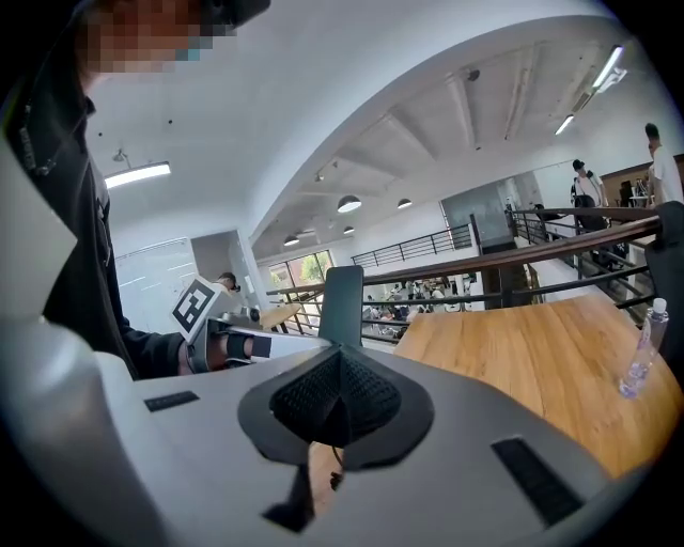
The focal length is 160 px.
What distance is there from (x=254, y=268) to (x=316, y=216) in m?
4.06

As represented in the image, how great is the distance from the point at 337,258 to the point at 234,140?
5.99m

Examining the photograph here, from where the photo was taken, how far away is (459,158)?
161.22 inches

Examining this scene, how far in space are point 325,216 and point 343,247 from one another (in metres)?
1.93

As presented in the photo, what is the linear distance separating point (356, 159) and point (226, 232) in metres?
3.59

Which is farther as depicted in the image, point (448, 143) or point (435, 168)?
point (435, 168)

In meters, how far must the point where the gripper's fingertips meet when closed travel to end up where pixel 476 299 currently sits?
1.03

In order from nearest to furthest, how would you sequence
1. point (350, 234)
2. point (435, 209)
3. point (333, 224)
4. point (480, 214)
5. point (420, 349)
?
1. point (420, 349)
2. point (480, 214)
3. point (435, 209)
4. point (333, 224)
5. point (350, 234)

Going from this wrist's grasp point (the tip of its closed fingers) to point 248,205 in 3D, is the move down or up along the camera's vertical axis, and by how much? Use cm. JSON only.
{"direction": "up", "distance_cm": 122.1}

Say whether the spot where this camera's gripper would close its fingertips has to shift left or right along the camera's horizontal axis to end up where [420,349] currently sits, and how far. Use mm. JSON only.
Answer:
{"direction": "right", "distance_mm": 324}

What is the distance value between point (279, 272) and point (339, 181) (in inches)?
161.47

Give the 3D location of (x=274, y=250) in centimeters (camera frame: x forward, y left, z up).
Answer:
(567.8, 251.7, 71.2)

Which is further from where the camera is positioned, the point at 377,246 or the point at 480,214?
the point at 377,246

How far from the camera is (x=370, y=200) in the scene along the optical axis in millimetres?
6442

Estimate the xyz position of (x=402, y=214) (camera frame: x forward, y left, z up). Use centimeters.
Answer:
(634.2, -250.1, 232.7)

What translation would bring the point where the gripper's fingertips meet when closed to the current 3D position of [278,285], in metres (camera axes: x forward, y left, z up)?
(6.041, 2.532, -0.581)

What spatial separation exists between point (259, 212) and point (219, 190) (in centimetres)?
117.8

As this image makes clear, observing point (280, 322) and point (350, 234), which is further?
point (350, 234)

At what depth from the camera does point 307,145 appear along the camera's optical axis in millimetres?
1214

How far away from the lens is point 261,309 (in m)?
2.79

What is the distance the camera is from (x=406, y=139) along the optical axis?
11.118ft

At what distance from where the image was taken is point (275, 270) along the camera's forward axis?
241.96 inches

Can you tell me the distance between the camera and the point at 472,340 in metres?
0.50

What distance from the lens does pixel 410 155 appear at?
4148mm

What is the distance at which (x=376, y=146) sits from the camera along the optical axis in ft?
11.61

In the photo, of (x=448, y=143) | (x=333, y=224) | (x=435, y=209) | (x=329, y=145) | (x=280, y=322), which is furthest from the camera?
(x=333, y=224)

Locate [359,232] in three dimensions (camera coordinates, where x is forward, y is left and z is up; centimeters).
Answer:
(784.7, -84.7, 185.4)
